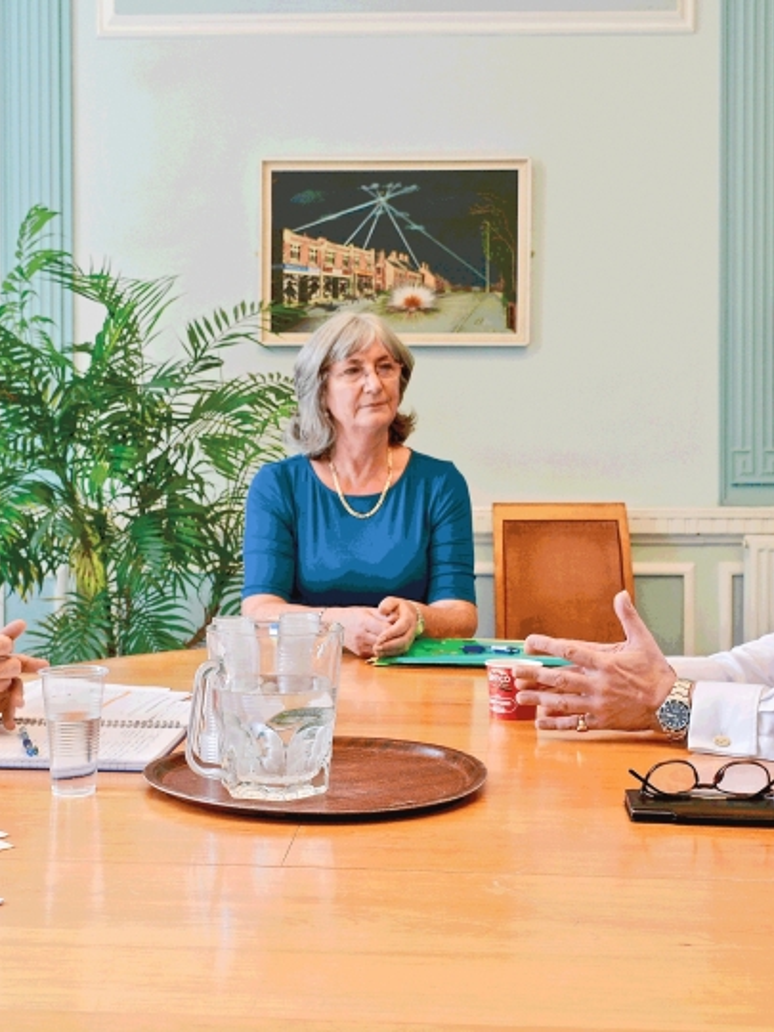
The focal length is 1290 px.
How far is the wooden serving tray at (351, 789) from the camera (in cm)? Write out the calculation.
Edges: (145, 776), (487, 776)
Actual size ≈ 37.3 cm
Size in the image = 487 - 145 = 342 px
Distance = focal length · actual size / size in the image = 1290 · 37.3 / 342 = 140.7 cm
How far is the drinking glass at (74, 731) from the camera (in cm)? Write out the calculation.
Edges: (74, 664), (77, 796)
Actual size ≈ 13.8 cm
Size in the image = √((77 - 74)² + (796 - 664)²) = 132 px
Distance = focal length · actual size / size in the image = 1290 · 13.8 / 132 = 134.9 cm
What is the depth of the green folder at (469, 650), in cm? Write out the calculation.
Edges: (373, 660), (564, 660)
Actual size ≈ 35.0 cm
Size in the image = 564 - 373 = 191 px
Distance = focal length · actual size / size in the image = 1290 · 35.0 / 191 = 236.4 cm
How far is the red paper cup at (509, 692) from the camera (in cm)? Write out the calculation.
Edges: (514, 660), (514, 720)
Actual size ≈ 8.3 cm
Size in the image = 720 - 660 = 60 px
Distance = focal length · actual size / size in the image = 1290 · 8.3 / 60 = 178.5 cm
